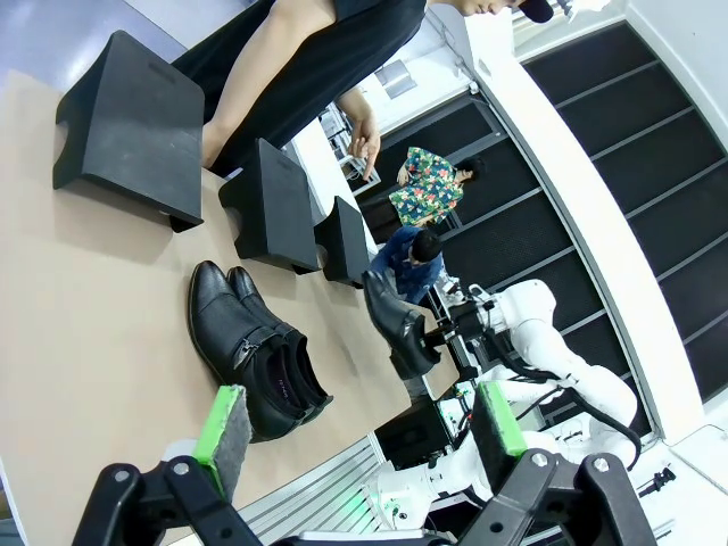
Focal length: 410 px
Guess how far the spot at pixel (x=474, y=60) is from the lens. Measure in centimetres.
453.4 cm.
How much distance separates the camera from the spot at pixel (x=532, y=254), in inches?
191.8 in.
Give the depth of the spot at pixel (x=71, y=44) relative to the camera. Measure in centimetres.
144.6 cm.
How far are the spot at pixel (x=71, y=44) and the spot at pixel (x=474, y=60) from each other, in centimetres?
448.5 cm.
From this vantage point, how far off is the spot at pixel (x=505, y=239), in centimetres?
502.1 cm.
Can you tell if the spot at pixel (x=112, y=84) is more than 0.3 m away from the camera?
Yes.
